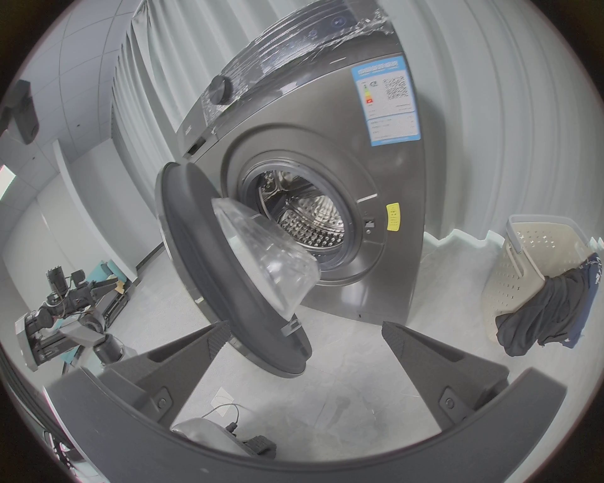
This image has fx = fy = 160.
[request] What is the direct line distance between pixel (438,154) and pixel (360,185), in mm? A rough figure will do. Number only.
[reply] 578
[request] What is the direct line distance between pixel (358,343) and pixel (212,158), in mm? A rough figure will do. Number only.
[reply] 756
[request] What is the direct line distance between pixel (170,317) and pixel (201,139), in mm? A rough figure will do. Number only.
[reply] 1350
